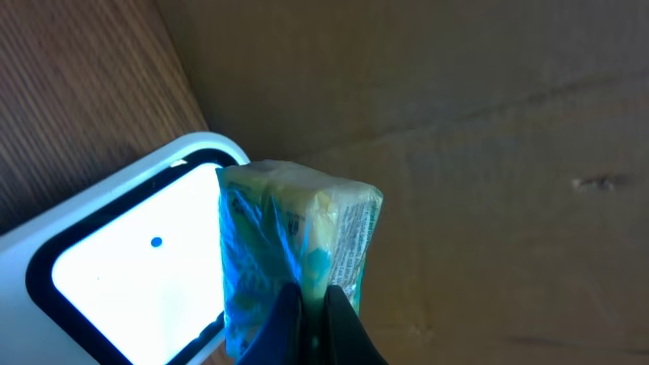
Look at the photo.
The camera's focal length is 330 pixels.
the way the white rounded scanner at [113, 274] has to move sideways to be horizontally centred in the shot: right.
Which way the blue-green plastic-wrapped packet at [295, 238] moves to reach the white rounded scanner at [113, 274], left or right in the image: left.
